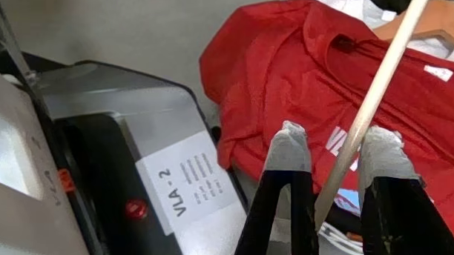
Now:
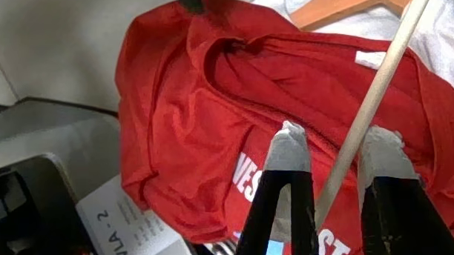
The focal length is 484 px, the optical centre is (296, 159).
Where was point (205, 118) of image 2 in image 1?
[312, 94]
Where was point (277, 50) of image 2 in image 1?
[366, 52]
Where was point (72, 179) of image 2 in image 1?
[135, 138]
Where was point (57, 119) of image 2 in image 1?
[124, 83]
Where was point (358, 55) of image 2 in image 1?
[427, 68]
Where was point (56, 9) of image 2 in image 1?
out of view
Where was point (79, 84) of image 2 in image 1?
hidden
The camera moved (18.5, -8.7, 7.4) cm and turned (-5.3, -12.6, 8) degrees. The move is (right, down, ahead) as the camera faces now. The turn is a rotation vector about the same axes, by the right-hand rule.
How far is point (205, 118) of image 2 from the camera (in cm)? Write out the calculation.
Match in image 1: (312, 94)
Lens distortion: small
Without the rotation = (312, 94) rotated by (5.3, 12.6, -8) degrees = (409, 36)
Parallax in x = 409 - 205 = 204 px
Pixels from centre = 409 - 296 = 113 px
Depth = (focal length * move right - pixels from centre * move ahead) / parallax = (484 * 18.5 - 113 * 7.4) / 204 = (8954 - 836.2) / 204 = 8117.8 / 204 = 39.8 cm
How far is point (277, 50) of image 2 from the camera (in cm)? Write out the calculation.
Match in image 1: (366, 52)
Lens distortion: small
Without the rotation = (366, 52) rotated by (5.3, 12.6, -8) degrees = (463, -21)
Parallax in x = 463 - 277 = 186 px
Pixels from centre = 463 - 296 = 167 px
Depth = (focal length * move right - pixels from centre * move ahead) / parallax = (484 * 18.5 - 167 * 7.4) / 186 = (8954 - 1235.8) / 186 = 7718.2 / 186 = 41.5 cm
